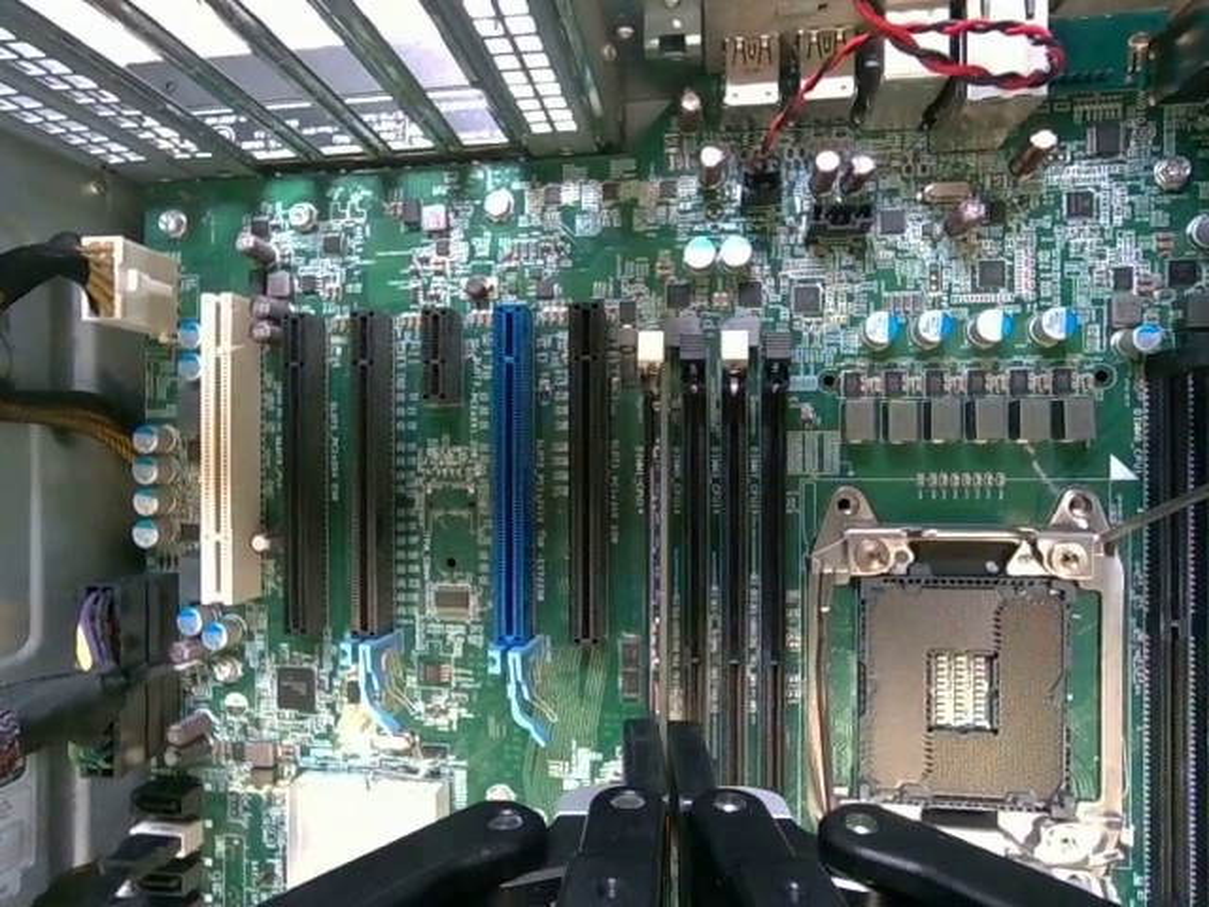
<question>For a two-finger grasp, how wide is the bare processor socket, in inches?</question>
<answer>2.0 inches</answer>
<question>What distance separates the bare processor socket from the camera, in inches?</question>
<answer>7.4 inches</answer>
